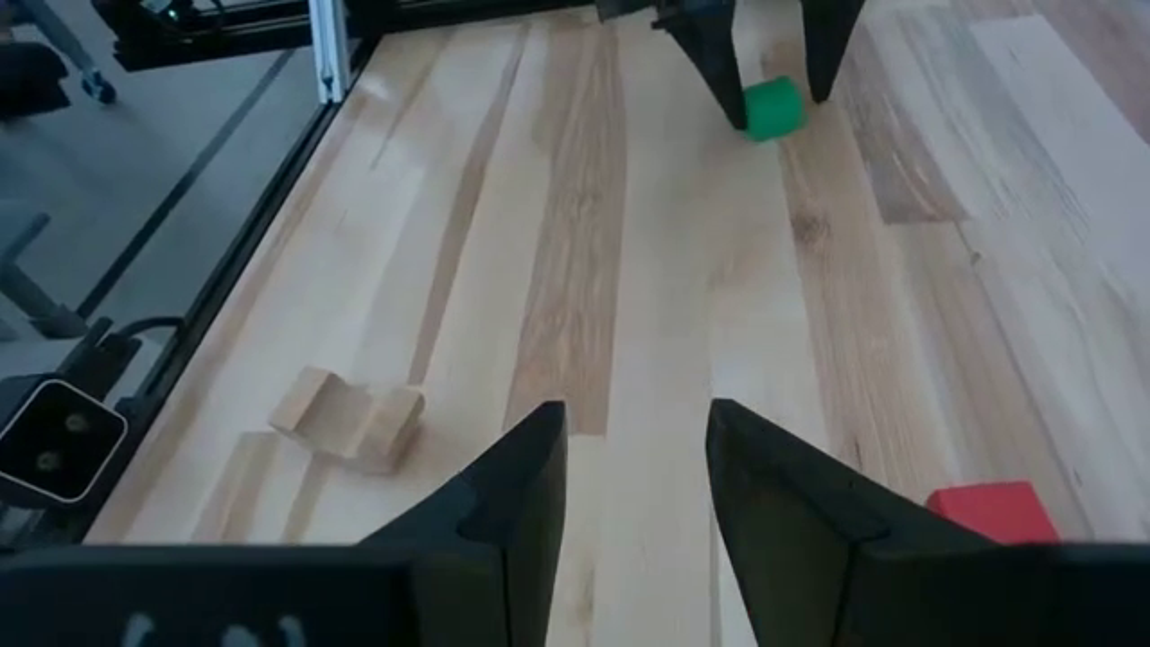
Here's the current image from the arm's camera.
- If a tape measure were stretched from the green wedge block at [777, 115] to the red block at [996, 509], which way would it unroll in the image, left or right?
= right
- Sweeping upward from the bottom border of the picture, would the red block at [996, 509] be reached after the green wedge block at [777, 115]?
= no
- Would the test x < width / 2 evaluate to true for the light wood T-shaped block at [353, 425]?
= yes
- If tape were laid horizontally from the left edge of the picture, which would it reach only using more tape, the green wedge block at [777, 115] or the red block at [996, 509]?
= the red block
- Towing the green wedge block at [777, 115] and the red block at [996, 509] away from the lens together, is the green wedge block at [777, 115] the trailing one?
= no
